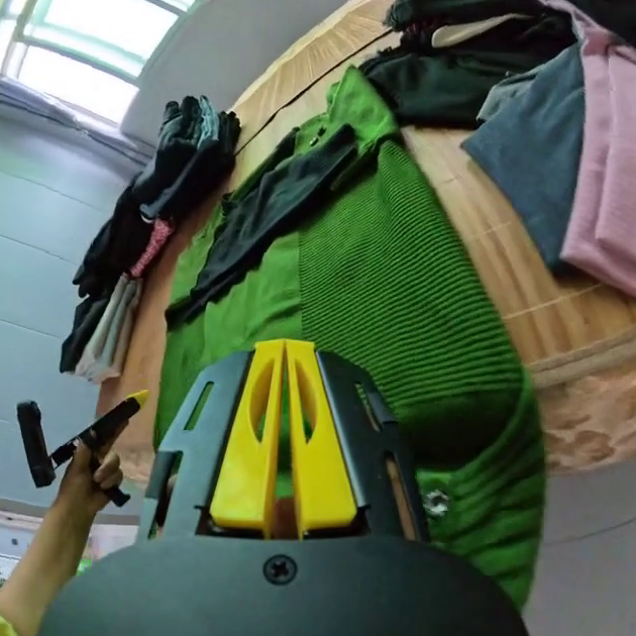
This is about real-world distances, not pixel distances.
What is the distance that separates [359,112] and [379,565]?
442mm

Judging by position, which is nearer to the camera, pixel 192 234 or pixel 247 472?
pixel 247 472

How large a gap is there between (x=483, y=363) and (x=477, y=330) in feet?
0.07

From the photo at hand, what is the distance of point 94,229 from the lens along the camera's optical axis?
5.735 feet

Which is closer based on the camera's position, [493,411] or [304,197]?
[493,411]

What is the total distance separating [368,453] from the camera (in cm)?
7.0

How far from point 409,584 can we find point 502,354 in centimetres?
14.2

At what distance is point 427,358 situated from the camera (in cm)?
17.4

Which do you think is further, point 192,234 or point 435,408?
point 192,234

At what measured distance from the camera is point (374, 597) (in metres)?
0.03

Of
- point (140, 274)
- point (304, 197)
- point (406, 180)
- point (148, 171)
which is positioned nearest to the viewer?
point (406, 180)

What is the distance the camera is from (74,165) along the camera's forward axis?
170.4cm

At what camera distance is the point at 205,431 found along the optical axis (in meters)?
0.07

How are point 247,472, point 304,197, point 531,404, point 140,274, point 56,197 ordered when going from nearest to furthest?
1. point 247,472
2. point 531,404
3. point 304,197
4. point 140,274
5. point 56,197

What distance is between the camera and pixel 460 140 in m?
0.24

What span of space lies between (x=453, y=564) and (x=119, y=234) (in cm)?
113.1

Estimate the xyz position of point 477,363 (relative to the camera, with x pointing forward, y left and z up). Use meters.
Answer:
(0.151, -0.094, -0.024)

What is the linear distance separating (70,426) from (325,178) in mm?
1894

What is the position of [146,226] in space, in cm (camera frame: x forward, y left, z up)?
(84.7, 58.0, 33.5)

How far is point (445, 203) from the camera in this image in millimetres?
231

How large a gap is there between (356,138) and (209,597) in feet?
1.35

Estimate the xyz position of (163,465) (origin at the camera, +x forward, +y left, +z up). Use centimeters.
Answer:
(6.2, 4.2, -3.9)

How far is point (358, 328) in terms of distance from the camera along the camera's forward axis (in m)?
0.22
